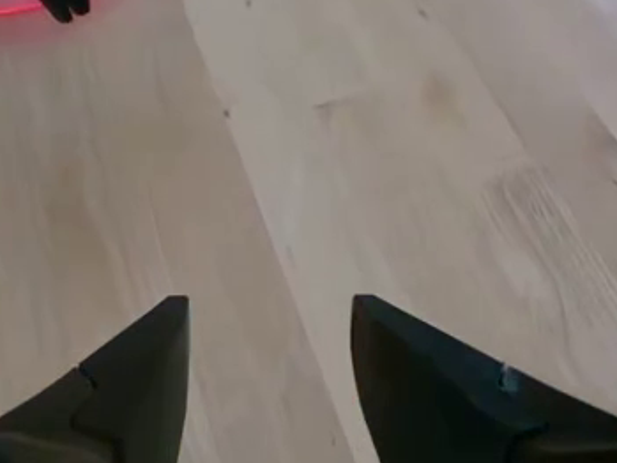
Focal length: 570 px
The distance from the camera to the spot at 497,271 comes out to 26.6 cm.
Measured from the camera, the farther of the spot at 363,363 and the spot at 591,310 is the spot at 591,310.
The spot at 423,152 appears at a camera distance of 29.3 cm.
